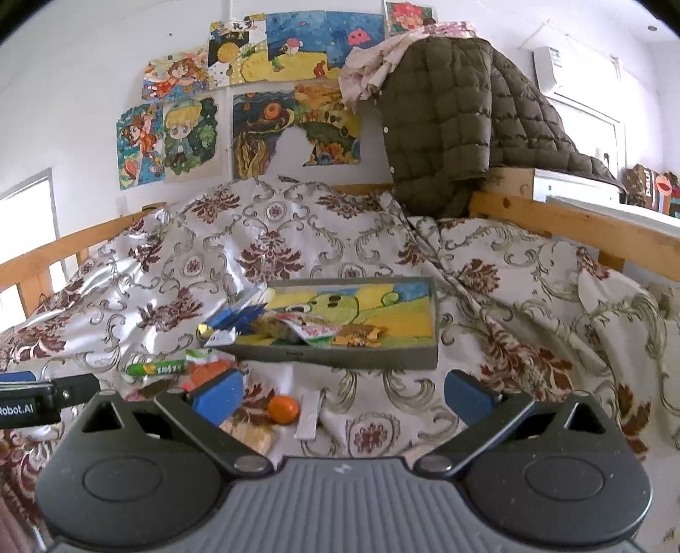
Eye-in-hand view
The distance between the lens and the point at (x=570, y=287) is 36.3 cm.
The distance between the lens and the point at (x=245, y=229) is 77.9 cm.
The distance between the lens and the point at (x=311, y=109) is 111.9 cm.
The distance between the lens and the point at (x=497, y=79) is 72.2 cm.
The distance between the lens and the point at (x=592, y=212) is 39.7 cm.
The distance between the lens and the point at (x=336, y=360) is 39.1 cm.
